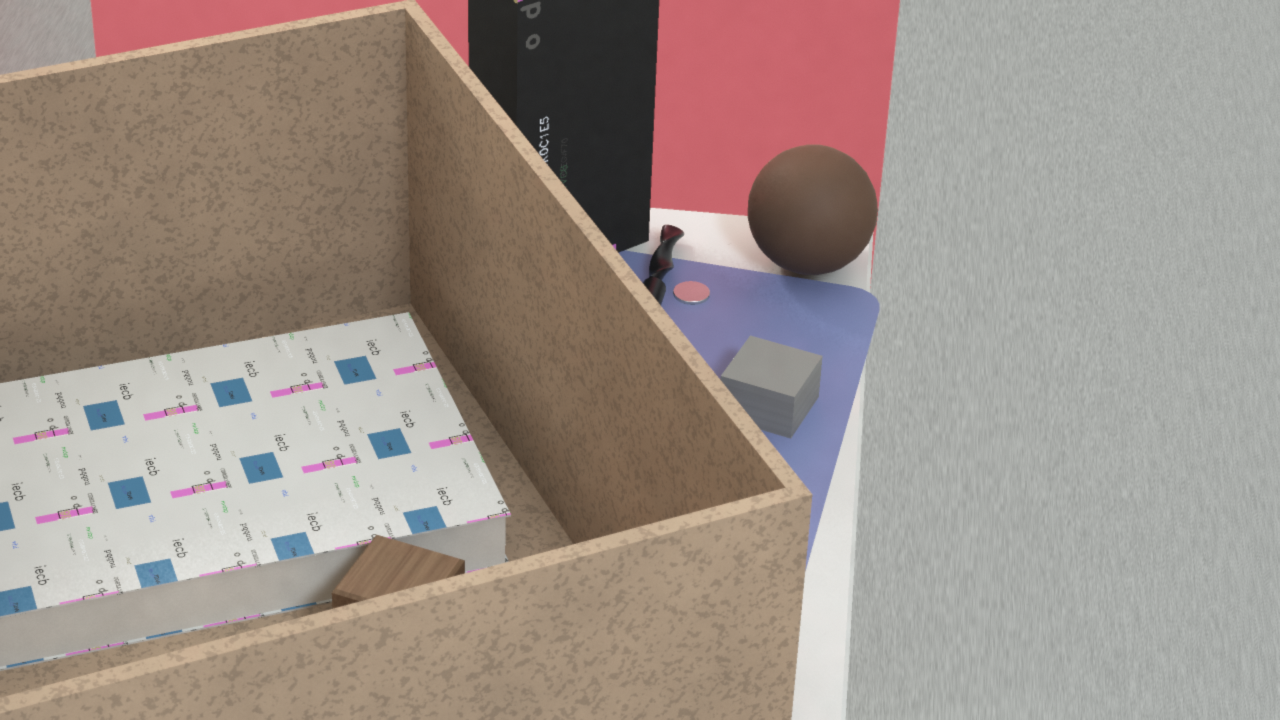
Euclidean distance the ball at (812, 209) to the block at (774, 384) (cm) = 12
pixel (1025, 391) to the ball at (812, 209) depth separation (cm) = 110
pixel (460, 502) depth value (cm) = 117
sensor-to-coin at (691, 293) distance (cm) = 136
the block at (774, 384) distance from lens (cm) = 126
lens-to-pixel (1016, 393) distance (cm) = 244
